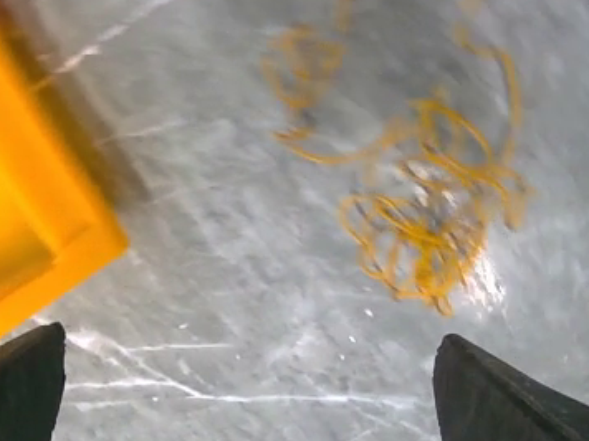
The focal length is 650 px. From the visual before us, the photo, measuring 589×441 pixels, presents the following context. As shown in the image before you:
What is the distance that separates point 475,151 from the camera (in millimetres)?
239

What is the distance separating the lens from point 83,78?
272 mm

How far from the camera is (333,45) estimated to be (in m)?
0.24

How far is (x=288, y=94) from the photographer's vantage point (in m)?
0.25

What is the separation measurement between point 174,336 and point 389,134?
0.14 metres

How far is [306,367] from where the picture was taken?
292 millimetres

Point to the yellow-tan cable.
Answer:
(429, 200)

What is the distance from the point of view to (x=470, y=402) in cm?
11.9

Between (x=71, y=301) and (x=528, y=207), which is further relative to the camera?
(x=71, y=301)

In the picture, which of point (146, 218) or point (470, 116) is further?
point (146, 218)

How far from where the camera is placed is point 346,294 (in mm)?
274

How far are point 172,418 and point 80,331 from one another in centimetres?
6.5

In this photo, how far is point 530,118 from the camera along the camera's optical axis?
23.0cm

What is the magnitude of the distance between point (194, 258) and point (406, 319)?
96 mm

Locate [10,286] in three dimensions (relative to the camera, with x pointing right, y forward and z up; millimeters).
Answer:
(-123, 274, -29)

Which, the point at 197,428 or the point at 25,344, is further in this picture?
the point at 197,428

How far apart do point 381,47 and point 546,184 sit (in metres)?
0.08

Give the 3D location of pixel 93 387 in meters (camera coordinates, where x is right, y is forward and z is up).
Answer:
(-0.107, 0.334, -0.089)
